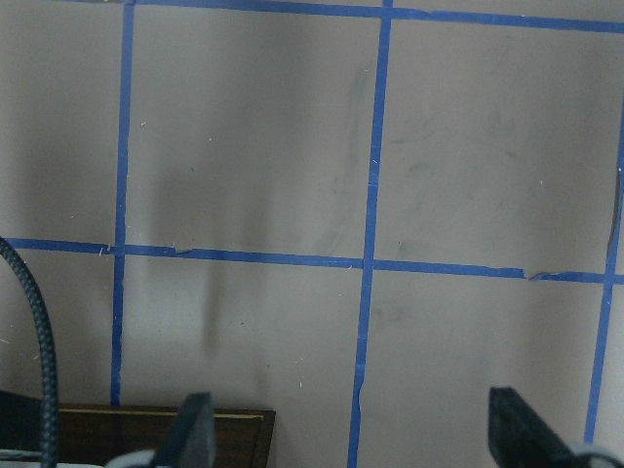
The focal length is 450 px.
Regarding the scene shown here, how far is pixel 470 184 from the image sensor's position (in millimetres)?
437

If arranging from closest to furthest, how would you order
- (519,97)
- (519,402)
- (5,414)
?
(519,402) < (5,414) < (519,97)

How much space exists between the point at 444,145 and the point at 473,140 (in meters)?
0.03

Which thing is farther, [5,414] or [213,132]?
[213,132]

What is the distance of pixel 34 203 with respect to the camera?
44.1cm

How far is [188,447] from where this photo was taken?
0.12 meters

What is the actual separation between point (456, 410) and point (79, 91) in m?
0.48

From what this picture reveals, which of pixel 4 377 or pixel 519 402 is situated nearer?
pixel 519 402

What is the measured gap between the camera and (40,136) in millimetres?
435

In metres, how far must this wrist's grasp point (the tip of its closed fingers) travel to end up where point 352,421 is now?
0.33

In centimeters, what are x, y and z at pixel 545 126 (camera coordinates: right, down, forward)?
(22.2, -10.5, 43.2)

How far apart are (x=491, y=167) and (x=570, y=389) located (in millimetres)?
238

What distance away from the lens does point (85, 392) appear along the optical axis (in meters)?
0.46

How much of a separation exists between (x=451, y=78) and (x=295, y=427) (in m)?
0.38

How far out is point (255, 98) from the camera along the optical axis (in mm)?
431

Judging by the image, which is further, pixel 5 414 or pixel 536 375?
pixel 536 375

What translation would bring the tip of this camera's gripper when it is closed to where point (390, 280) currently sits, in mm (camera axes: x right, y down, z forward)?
(64, -14, 285)

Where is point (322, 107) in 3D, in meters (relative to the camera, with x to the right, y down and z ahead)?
(0.009, -0.122, 0.432)

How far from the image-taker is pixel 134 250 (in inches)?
17.50

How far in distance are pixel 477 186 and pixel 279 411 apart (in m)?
0.30

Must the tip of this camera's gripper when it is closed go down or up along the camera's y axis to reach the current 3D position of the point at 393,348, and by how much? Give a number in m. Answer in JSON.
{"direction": "down", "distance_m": 0.054}

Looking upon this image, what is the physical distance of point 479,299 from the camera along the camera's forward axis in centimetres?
44.7

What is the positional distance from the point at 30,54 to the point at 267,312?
33.5cm

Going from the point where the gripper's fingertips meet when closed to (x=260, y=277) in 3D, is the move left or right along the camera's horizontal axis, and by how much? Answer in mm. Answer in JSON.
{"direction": "left", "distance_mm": 64}

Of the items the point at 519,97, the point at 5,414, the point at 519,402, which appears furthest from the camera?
the point at 519,97

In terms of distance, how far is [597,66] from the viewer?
427 millimetres

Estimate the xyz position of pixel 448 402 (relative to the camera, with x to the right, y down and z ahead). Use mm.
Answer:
(137, 167, 456)
